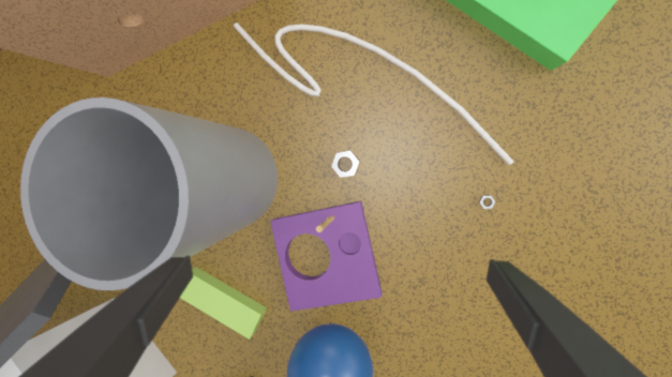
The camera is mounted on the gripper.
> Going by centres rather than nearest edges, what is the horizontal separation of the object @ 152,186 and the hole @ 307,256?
About 97 millimeters
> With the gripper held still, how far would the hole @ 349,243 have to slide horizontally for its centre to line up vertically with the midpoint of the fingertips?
About 39 millimeters
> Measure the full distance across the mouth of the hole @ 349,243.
About 18 millimeters
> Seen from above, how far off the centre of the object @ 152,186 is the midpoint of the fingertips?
About 130 millimeters
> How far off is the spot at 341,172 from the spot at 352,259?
About 70 millimeters
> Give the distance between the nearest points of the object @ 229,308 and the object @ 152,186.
About 43 millimeters
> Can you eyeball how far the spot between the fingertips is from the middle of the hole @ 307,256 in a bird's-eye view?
About 72 millimeters
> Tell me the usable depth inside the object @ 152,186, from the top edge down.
About 124 millimeters
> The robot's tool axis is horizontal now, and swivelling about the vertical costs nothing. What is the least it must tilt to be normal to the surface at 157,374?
About 0°
